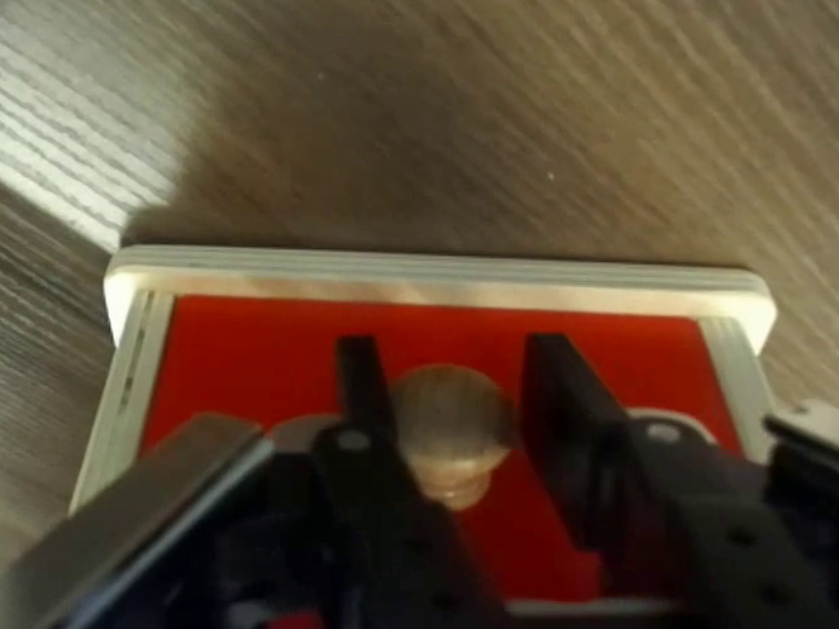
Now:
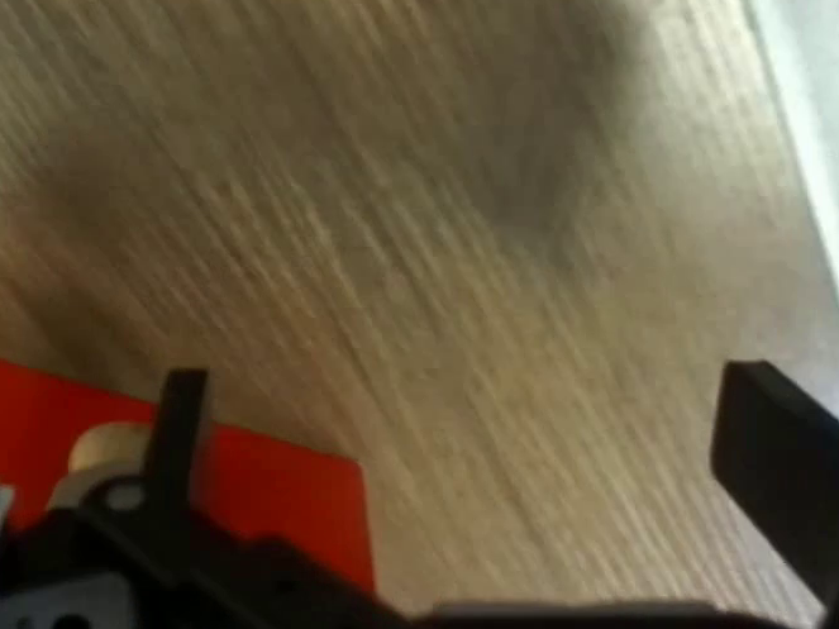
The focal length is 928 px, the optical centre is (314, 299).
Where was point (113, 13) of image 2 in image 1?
out of view
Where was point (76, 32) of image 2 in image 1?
out of view
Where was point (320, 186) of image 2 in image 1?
out of view
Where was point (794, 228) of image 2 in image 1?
out of view
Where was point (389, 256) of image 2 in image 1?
out of view
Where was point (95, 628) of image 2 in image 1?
on the gripper
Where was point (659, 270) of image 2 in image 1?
out of view
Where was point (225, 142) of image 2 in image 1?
out of view
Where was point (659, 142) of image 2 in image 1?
out of view
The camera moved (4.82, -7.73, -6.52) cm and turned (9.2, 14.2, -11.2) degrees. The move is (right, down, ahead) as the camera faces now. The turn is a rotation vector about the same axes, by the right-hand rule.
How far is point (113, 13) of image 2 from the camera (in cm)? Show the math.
In image 1: out of view, so can't triangulate
Estimated depth ~ 17.0 cm
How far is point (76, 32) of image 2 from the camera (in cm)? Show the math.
In image 1: out of view, so can't triangulate
Estimated depth ~ 17.2 cm
